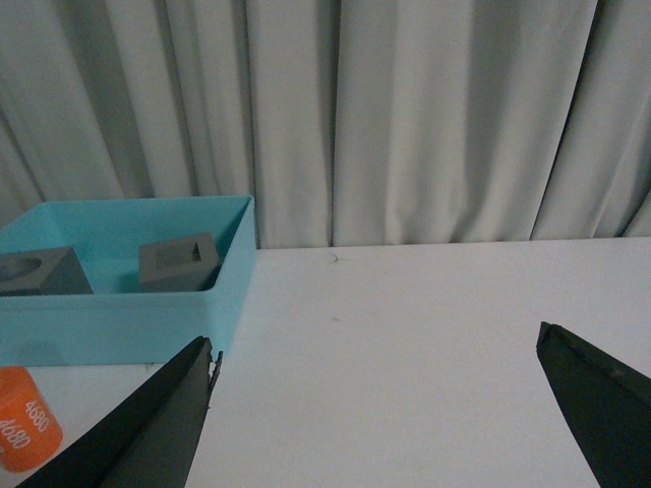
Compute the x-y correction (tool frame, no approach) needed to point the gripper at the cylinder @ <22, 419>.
left by 253 millimetres / down by 212 millimetres

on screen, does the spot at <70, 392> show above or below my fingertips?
below

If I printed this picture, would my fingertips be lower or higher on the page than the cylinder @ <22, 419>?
higher

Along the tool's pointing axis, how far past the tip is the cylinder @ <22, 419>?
approx. 135 millimetres

